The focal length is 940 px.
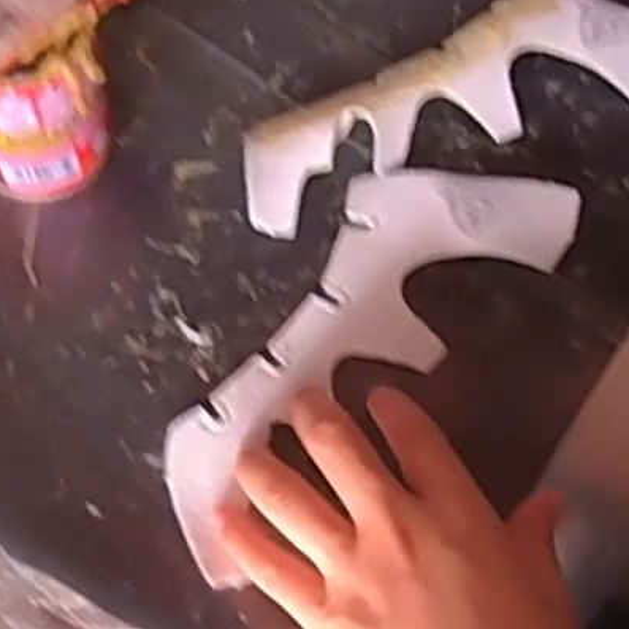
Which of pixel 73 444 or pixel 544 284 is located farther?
pixel 544 284

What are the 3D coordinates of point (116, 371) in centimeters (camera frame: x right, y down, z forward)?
(-7.8, 2.3, 36.8)

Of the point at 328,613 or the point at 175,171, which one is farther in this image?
the point at 175,171

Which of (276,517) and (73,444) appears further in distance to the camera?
(73,444)

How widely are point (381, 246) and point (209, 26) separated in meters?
0.14

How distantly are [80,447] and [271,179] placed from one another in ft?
0.44

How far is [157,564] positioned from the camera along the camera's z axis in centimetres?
33.1

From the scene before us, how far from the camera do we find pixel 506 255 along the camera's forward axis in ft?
1.30

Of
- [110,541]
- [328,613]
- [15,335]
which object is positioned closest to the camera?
[328,613]

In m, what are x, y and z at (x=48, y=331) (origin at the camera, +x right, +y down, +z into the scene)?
(-0.107, 0.007, 0.374)

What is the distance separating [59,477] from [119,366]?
0.166ft

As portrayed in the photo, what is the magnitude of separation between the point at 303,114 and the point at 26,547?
21.3 centimetres

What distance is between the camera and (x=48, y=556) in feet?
1.07

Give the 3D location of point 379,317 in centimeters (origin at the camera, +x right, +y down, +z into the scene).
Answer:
(2.6, 0.2, 38.1)

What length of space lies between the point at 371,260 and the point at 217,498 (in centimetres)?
11.8

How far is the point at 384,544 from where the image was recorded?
294 millimetres

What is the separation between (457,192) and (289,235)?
72 mm

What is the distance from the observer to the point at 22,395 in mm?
359

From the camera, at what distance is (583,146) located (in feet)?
1.42

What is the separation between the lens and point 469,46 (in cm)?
43.7

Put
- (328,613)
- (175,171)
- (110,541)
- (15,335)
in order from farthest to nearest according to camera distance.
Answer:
(175,171) → (15,335) → (110,541) → (328,613)

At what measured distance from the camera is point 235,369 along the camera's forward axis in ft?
1.21

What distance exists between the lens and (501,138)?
1.415ft
